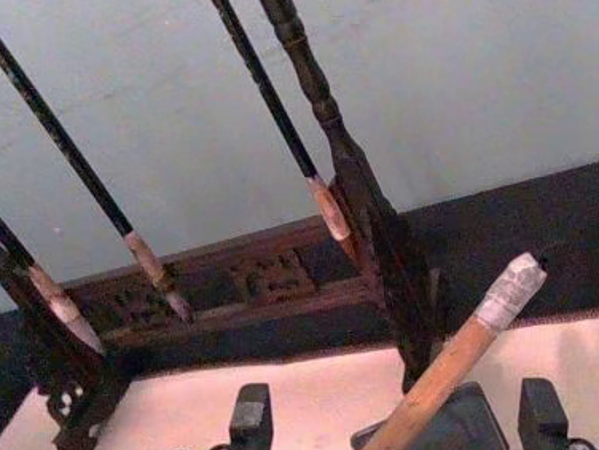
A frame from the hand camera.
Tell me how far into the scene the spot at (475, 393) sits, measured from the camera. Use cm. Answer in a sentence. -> Along the camera's viewing axis, the spot at (475, 393) is 27.0 cm out.
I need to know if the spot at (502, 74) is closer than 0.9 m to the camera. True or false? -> True
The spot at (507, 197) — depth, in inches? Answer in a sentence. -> The distance from the camera to the spot at (507, 197) is 18.2 in.
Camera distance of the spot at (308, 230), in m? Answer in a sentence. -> Seen from the camera, the spot at (308, 230) lies at a depth of 0.340 m.
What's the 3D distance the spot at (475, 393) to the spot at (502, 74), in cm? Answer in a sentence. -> As the crow flies, the spot at (475, 393) to the spot at (502, 74) is 25.4 cm.
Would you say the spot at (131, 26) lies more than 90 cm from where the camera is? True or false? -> False
